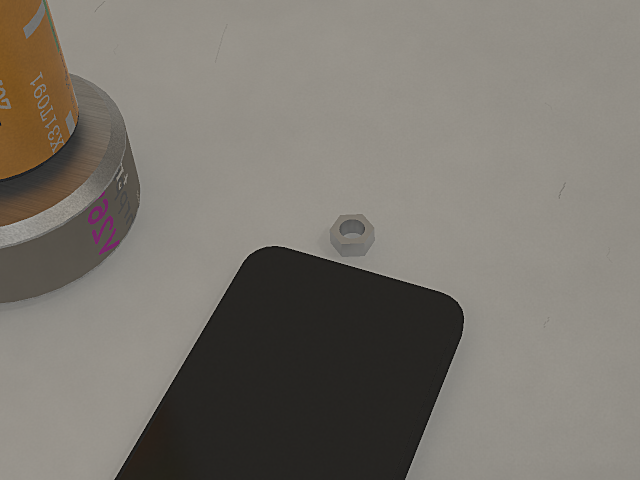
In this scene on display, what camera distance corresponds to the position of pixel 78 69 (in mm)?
410

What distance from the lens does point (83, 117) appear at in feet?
1.111

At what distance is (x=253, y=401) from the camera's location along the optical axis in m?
0.295

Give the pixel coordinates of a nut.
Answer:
(348, 227)

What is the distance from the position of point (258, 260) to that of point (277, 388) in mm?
49

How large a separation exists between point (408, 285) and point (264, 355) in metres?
0.050

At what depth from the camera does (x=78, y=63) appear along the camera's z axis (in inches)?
16.26

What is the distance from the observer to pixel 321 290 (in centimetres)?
32.1

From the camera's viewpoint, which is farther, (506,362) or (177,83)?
(177,83)

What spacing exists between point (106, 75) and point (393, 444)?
0.202 metres

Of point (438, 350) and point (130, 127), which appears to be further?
point (130, 127)

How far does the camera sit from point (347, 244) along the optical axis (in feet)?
1.098

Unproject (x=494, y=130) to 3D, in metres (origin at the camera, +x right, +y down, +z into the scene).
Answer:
(0.064, -0.040, 0.376)

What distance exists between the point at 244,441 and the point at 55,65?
12.5 cm

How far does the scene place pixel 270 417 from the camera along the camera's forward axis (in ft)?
0.956

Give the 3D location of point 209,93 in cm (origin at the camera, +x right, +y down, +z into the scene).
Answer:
(-4.3, -5.6, 39.7)

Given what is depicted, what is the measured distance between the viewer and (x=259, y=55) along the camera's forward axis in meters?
0.411

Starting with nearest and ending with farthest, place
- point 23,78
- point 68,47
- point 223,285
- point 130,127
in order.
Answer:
point 23,78
point 223,285
point 130,127
point 68,47
